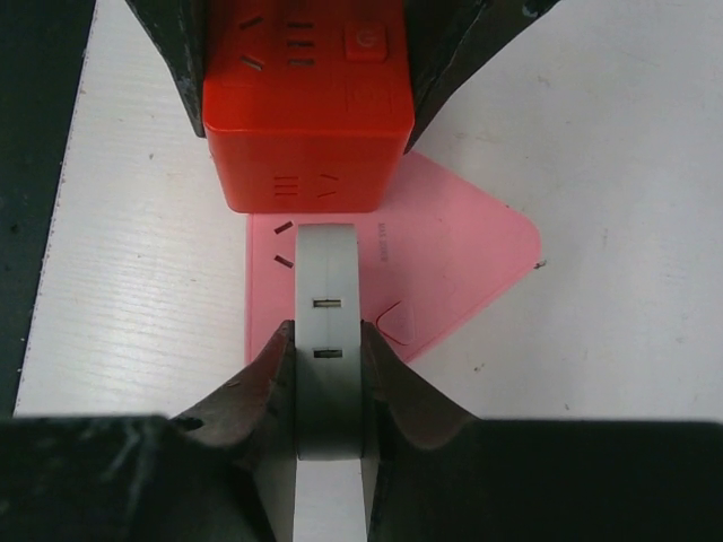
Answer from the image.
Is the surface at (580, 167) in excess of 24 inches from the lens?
No

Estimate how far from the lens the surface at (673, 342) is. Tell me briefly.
Maybe 9.7 inches.

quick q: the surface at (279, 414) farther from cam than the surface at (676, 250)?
No

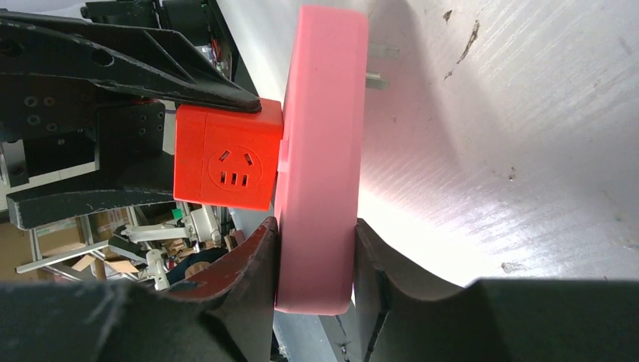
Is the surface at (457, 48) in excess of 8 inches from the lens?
No

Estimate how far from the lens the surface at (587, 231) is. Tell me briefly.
Maybe 4.4 inches.

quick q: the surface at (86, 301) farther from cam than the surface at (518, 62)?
No

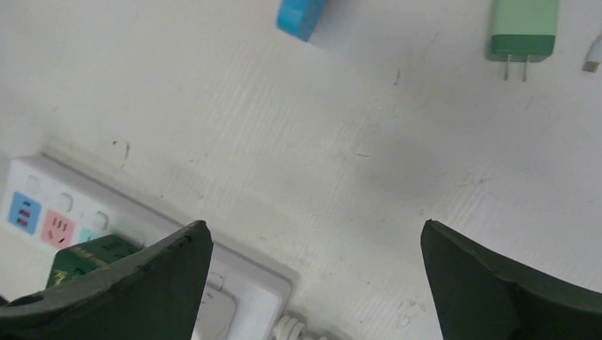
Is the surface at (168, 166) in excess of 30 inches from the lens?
No

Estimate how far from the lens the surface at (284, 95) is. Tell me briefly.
Maybe 13.2 inches.

